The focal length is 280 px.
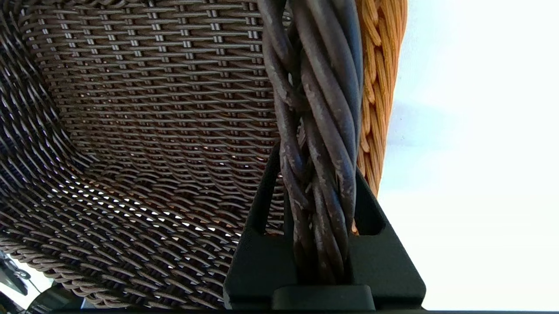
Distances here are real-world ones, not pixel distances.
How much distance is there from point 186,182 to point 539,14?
0.982 feet

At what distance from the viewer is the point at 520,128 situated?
0.700 feet

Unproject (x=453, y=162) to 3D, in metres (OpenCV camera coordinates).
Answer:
(0.150, 0.003, 0.243)

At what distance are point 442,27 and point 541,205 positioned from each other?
0.17 meters

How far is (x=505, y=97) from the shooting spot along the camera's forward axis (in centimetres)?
20.9

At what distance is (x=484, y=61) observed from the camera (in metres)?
0.20

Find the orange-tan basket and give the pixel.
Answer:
(380,87)

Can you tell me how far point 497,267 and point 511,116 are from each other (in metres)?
0.15

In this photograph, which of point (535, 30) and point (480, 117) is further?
point (480, 117)

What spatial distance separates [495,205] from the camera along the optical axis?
0.24 m

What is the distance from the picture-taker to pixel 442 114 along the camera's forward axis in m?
0.23

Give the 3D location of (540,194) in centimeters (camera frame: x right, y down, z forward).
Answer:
(21.2, 2.9, 22.8)

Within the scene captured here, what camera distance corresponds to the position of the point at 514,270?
26.4 cm

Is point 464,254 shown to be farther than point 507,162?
Yes

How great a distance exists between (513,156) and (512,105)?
43mm

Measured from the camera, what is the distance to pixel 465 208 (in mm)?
257

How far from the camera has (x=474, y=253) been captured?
0.27 meters

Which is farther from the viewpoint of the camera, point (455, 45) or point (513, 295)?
point (513, 295)
